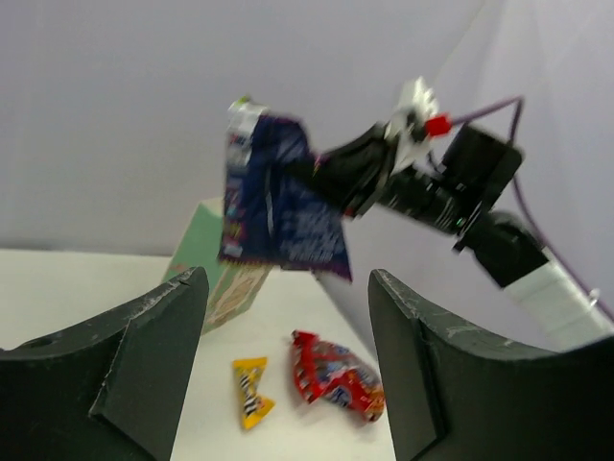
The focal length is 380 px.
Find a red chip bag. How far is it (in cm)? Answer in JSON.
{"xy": [327, 372], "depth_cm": 74.8}
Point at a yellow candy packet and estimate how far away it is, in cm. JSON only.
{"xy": [247, 370], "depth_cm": 70.8}
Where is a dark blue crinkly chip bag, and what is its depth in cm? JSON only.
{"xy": [278, 225], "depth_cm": 46.0}
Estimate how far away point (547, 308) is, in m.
0.389
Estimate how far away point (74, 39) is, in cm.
56.4
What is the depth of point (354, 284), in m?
1.113
